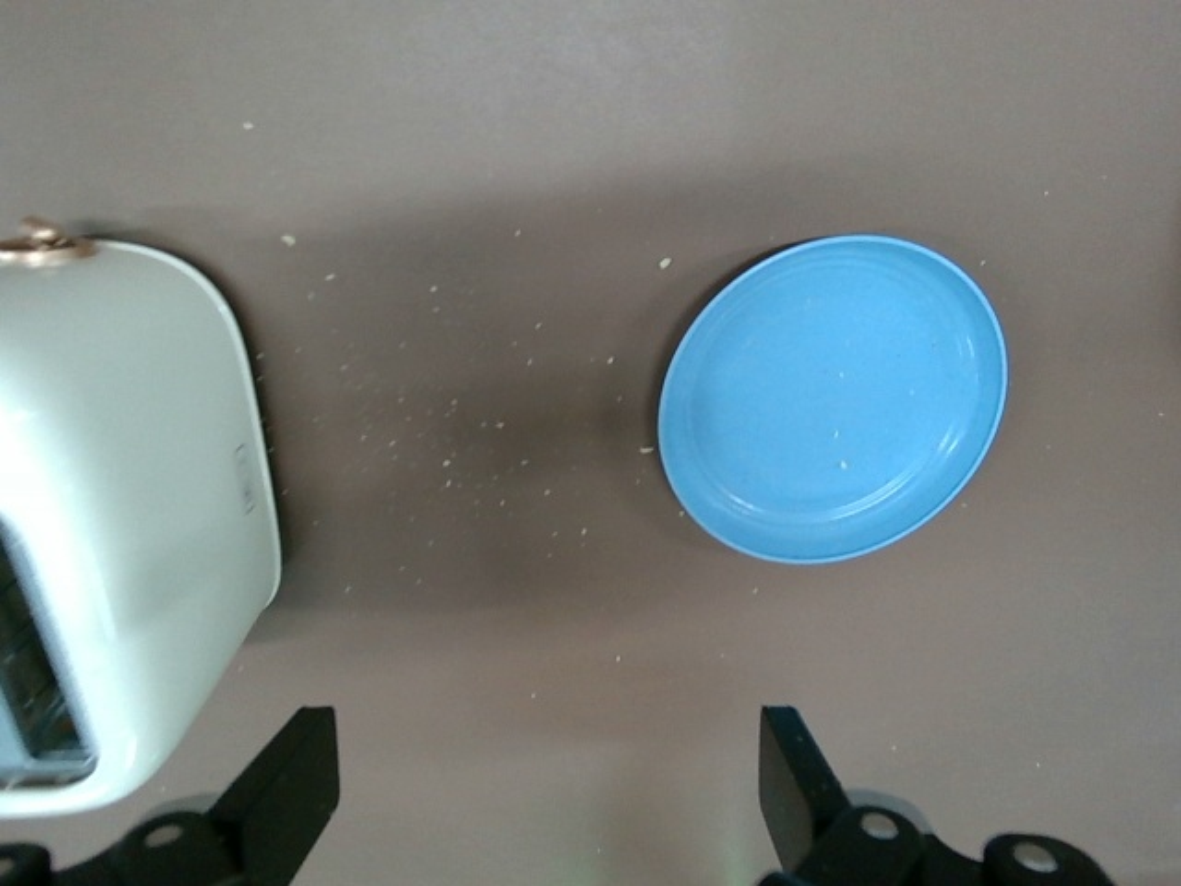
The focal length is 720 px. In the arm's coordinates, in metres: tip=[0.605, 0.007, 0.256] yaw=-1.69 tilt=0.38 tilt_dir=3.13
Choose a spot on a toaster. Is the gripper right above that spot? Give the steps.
Toaster: pixel (137, 502)
Spot straight below the gripper: (555, 346)
Gap right in the image ≈ -0.172 m
Gap up in the image ≈ -0.018 m
Image right, in the arm's axes = (cos(yaw), sin(yaw)) = (cos(-1.69), sin(-1.69)) = (-0.119, -0.993)
Image up, in the arm's axes = (-sin(yaw), cos(yaw)) = (0.993, -0.119)
Move = gap right * image right + gap up * image up = -0.172 * (-0.119, -0.993) + (-0.018) * (0.993, -0.119) = (0.003, 0.173) m
Goal = tip + move = (0.605, 0.007) + (0.003, 0.173) = (0.608, 0.180) m
Distance to move = sqrt(0.003^2 + 0.173^2) = 0.173 m
Lined up (within 0.02 m)? 0.173 >= 0.02, so no
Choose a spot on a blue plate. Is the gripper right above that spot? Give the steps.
Blue plate: pixel (835, 395)
Spot straight below the gripper: (555, 346)
Gap right in the image ≈ 0.162 m
Gap up in the image ≈ -0.034 m
Image right, in the arm's axes = (cos(yaw), sin(yaw)) = (cos(-1.69), sin(-1.69)) = (-0.119, -0.993)
Image up, in the arm's axes = (-sin(yaw), cos(yaw)) = (0.993, -0.119)
Move = gap right * image right + gap up * image up = 0.162 * (-0.119, -0.993) + (-0.034) * (0.993, -0.119) = (-0.053, -0.157) m
Goal = tip + move = (0.605, 0.007) + (-0.053, -0.157) = (0.552, -0.150) m
Distance to move = sqrt((-0.053)^2 + (-0.157)^2) = 0.166 m
Lined up (within 0.02 m)? 0.166 >= 0.02, so no
